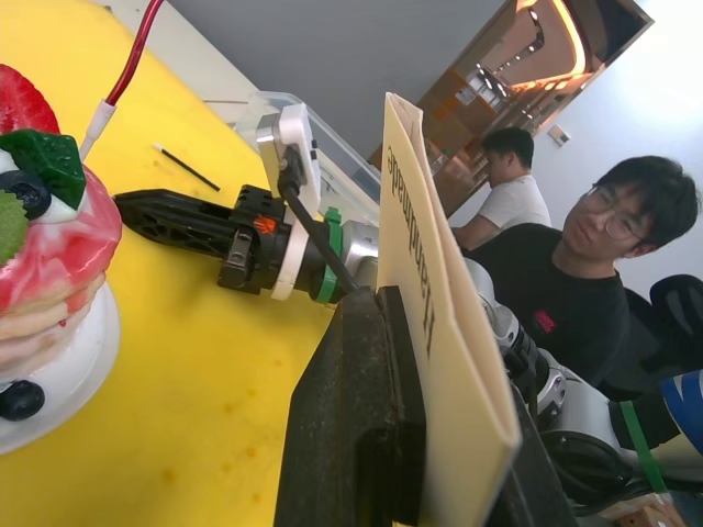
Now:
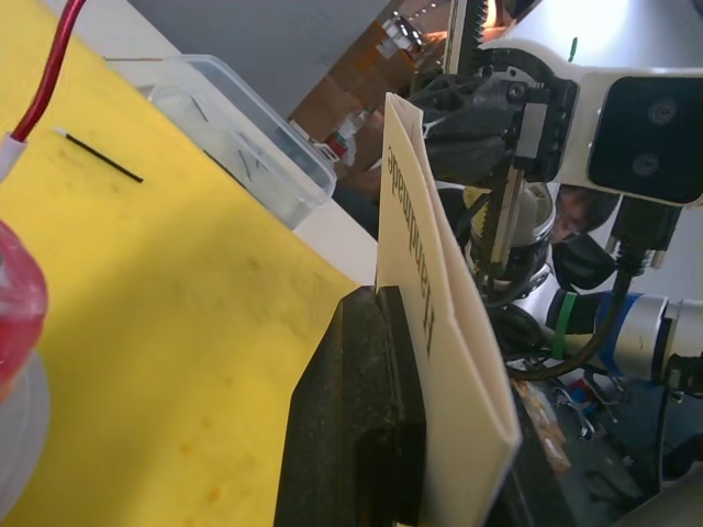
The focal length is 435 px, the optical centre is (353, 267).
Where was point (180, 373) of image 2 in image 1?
[233, 344]
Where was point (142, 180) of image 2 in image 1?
[219, 189]
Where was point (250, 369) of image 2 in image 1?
[299, 354]
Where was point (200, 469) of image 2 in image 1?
[240, 425]
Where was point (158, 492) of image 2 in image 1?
[200, 434]
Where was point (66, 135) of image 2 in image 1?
[162, 150]
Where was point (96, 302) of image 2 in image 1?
[168, 276]
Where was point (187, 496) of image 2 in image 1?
[225, 445]
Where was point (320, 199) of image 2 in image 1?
hidden
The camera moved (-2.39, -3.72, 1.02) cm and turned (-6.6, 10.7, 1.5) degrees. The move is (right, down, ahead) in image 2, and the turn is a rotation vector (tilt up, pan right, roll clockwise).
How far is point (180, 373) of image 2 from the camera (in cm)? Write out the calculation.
In image 1: (233, 344)
Lens distortion: small
With the camera's turn undone = (233, 344) rotated by (6.6, -10.7, -1.5) degrees = (144, 301)
Disparity in y = 301 − 373 = -72 px
Pixels from centre = 301 − 267 = 34 px
Depth = (focal length × move down − pixels from centre × move ahead) / disparity = (435 × (-3.72) − 34 × 1.02) / (-72) = (-1618.2 − 34.68) / (-72) = -1652.88 / (-72) = 23.0 cm
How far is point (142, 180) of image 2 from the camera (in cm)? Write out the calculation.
In image 1: (219, 189)
Lens distortion: small
With the camera's turn undone = (219, 189) rotated by (6.6, -10.7, -1.5) degrees = (115, 132)
Disparity in y = 132 − 180 = -48 px
Pixels from centre = 132 − 267 = -135 px
Depth = (focal length × move down − pixels from centre × move ahead) / disparity = (435 × (-3.72) − (-135) × 1.02) / (-48) = (-1618.2 − (-137.7)) / (-48) = -1480.5 / (-48) = 30.8 cm
